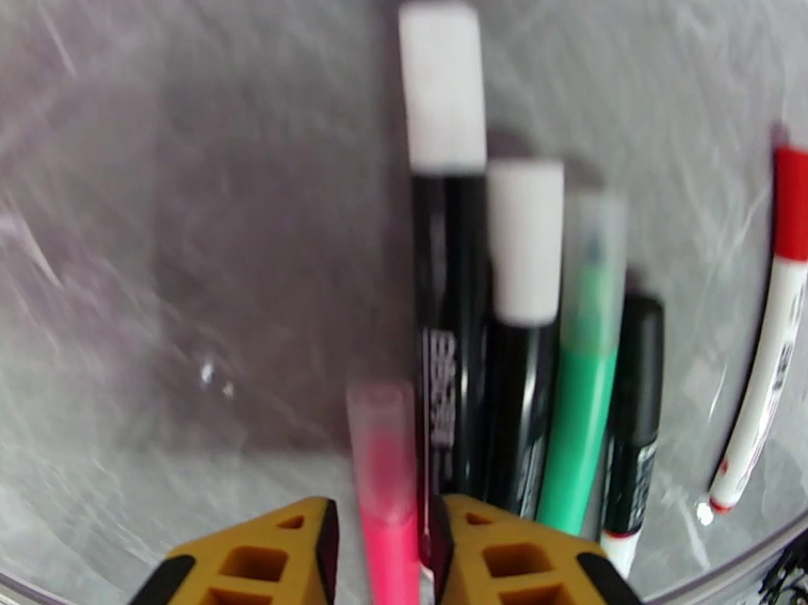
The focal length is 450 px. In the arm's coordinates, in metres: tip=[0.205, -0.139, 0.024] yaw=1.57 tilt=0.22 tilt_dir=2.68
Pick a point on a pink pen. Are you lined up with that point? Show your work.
Pink pen: pixel (394, 566)
Spot straight below the gripper: (395, 485)
Gap right in the image ≈ 0.000 m
Gap up in the image ≈ -0.031 m
Image right, in the arm's axes = (cos(yaw), sin(yaw)) = (cos(1.57), sin(1.57)) = (0.001, 1.000)
Image up, in the arm's axes = (-sin(yaw), cos(yaw)) = (-1.000, 0.001)
Move = gap right × image right + gap up × image up = 0.000 × (0.001, 1.000) + (-0.031) × (-1.000, 0.001) = (0.031, 0.000) m
Goal = tip + move = (0.205, -0.139) + (0.031, 0.000) = (0.236, -0.139) m
Distance to move = √(0.031² + 0.000²) = 0.031 m
Lined up (within 0.02 m)? 0.031 ≥ 0.02, so no
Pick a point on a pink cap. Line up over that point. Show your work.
Pink cap: pixel (380, 425)
Spot straight below the gripper: (395, 485)
Gap right in the image ≈ -0.004 m
Gap up in the image ≈ 0.017 m
Image right, in the arm's axes = (cos(yaw), sin(yaw)) = (cos(1.57), sin(1.57)) = (0.001, 1.000)
Image up, in the arm's axes = (-sin(yaw), cos(yaw)) = (-1.000, 0.001)
Move = gap right × image right + gap up × image up = -0.004 × (0.001, 1.000) + 0.017 × (-1.000, 0.001) = (-0.017, -0.004) m
Goal = tip + move = (0.205, -0.139) + (-0.017, -0.004) = (0.188, -0.143) m
Distance to move = √((-0.017)² + (-0.004)²) = 0.017 m
Lined up before moving (within 0.02 m)? 0.017 < 0.02, so yes
